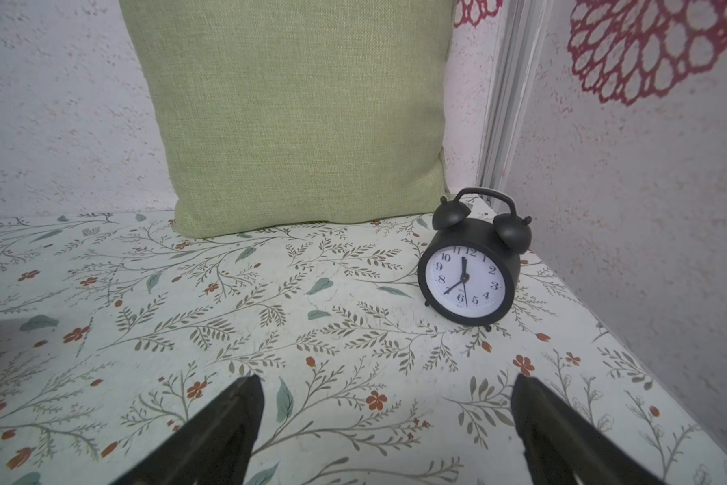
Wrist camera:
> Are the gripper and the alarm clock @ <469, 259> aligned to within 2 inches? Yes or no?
no
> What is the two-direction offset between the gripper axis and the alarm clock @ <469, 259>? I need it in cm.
Right by 7.2 centimeters, down by 3.5 centimeters.
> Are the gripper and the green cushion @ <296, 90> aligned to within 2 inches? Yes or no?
no
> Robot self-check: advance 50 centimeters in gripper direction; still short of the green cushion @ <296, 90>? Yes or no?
no
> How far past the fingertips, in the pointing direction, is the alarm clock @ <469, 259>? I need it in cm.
About 14.5 centimeters.
